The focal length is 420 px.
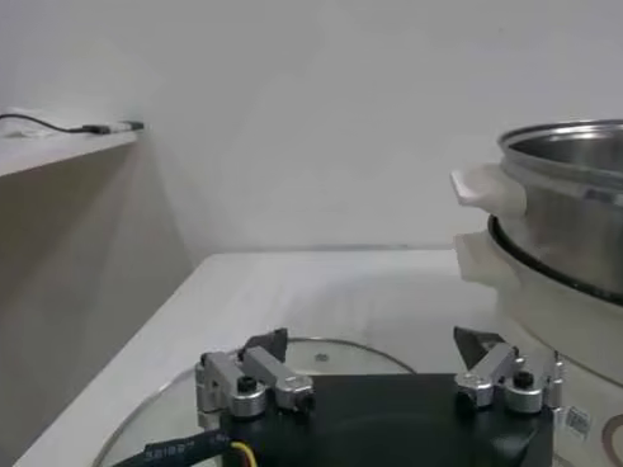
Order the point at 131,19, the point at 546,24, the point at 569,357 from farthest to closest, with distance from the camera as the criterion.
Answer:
the point at 131,19, the point at 546,24, the point at 569,357

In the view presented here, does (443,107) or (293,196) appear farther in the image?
(293,196)

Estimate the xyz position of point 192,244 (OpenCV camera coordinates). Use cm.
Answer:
(-20.5, 1.9, 74.5)

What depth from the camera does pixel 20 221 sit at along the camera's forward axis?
0.78m

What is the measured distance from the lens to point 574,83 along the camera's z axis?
561 mm

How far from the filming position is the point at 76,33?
0.66 metres

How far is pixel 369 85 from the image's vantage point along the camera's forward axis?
2.006ft

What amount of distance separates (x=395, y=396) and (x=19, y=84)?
0.79 m

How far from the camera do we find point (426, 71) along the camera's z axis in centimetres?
59.1

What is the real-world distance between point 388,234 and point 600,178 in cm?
47.7

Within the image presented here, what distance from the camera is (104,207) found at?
2.444 ft

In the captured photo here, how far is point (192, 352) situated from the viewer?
0.47 metres

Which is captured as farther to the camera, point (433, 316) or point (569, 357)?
point (433, 316)

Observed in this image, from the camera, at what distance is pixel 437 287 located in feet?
1.81

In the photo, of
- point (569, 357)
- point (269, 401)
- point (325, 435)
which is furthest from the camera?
point (569, 357)

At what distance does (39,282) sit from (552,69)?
938mm

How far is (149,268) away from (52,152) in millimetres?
286

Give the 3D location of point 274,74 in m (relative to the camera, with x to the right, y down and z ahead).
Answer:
(-0.053, -0.236, 0.628)

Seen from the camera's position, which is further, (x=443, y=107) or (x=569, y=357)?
(x=443, y=107)

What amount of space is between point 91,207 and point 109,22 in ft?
0.98

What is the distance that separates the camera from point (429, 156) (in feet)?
2.07

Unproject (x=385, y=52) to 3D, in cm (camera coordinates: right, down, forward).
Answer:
(10.6, -25.9, 59.2)

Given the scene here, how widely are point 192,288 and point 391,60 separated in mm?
437
